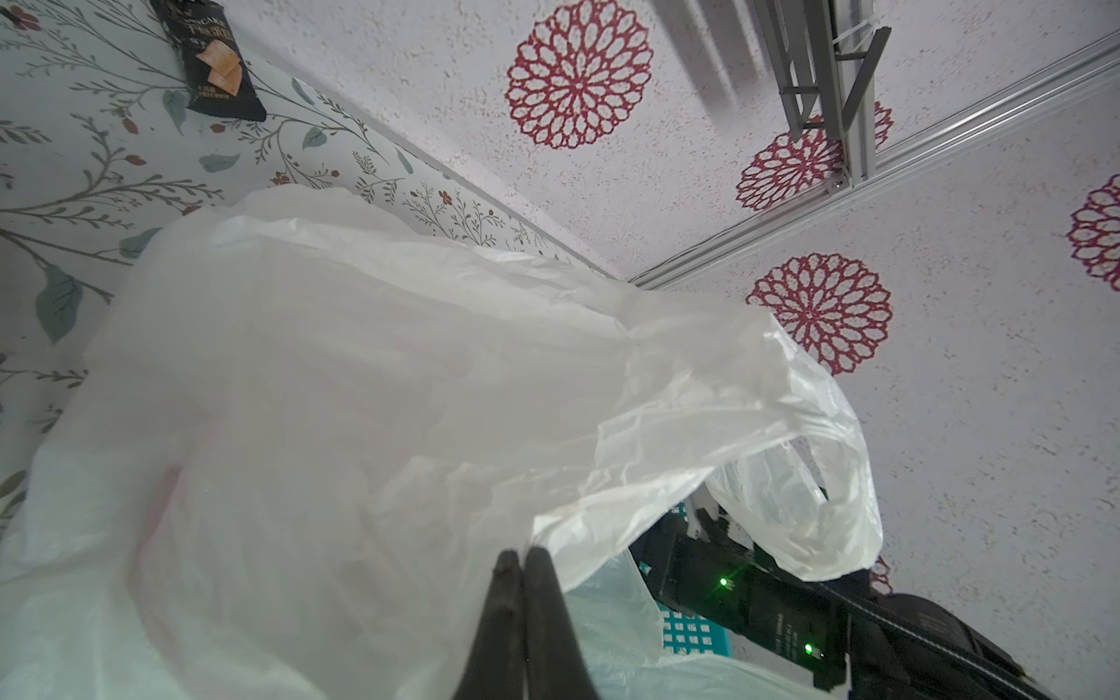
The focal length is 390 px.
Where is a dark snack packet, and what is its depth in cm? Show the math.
Pixel: (219, 86)
Edges: (184, 69), (236, 47)
Size in pixels = sqrt((236 - 184)^2 + (69 - 47)^2) = 56 px
True size ≈ 3.8 cm
Distance from the camera = focal length * true size / size in pixels = 390 * 3.8 / 56 = 26.5 cm
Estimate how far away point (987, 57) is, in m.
0.494
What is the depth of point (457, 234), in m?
0.444
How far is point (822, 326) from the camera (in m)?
0.667
